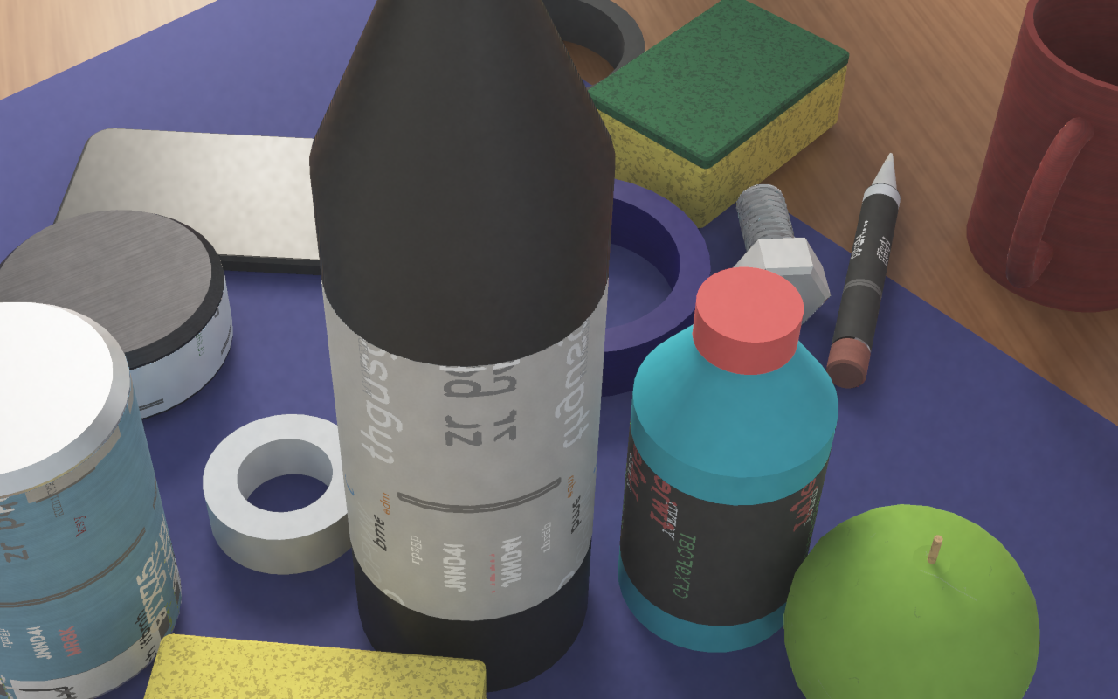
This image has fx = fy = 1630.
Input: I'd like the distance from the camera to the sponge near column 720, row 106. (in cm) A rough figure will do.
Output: 66
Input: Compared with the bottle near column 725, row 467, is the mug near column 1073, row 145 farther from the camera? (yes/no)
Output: Yes.
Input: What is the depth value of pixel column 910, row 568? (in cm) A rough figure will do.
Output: 46
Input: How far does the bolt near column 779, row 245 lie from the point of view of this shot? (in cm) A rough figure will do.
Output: 61
